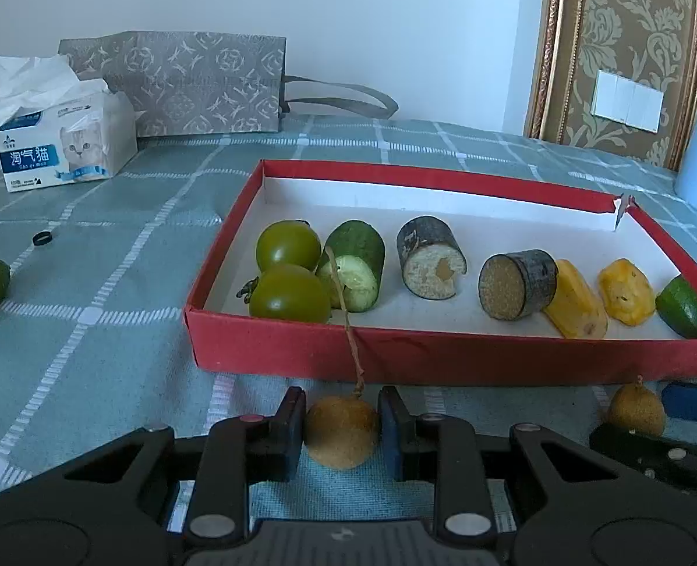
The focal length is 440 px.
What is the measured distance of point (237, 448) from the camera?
8.4 centimetres

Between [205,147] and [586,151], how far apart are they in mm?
576

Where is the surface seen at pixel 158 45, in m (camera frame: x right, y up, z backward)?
(-0.217, 0.274, -0.412)

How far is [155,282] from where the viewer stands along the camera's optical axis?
0.232 metres

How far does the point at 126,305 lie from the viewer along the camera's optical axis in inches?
8.44

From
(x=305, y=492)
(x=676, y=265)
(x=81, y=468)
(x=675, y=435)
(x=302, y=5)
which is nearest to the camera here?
(x=81, y=468)

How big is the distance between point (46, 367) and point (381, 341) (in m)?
0.158

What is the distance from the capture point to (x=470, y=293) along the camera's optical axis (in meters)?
0.243

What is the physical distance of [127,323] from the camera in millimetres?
202

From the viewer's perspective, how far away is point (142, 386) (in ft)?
0.555

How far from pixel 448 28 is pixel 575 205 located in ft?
1.695

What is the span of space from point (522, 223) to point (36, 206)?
1.360 feet

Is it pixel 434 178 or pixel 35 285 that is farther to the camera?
pixel 434 178

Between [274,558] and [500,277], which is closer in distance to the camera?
[274,558]

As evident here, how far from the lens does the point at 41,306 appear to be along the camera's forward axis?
0.205 meters

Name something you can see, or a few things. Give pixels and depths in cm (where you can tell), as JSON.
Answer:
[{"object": "grey paper bag", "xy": [182, 81], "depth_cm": 43.6}, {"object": "small black ring", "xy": [44, 239]}, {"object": "brown longan", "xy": [341, 431], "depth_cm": 12.5}, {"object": "tissue box", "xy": [59, 144], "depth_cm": 32.6}, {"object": "checked cloth", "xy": [101, 313], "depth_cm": 20.6}, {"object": "red tray", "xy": [462, 356], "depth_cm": 17.0}]

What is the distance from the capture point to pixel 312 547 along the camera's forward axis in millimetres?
54

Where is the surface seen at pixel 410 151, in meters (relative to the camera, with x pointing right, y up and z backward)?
(0.070, 0.148, -0.471)
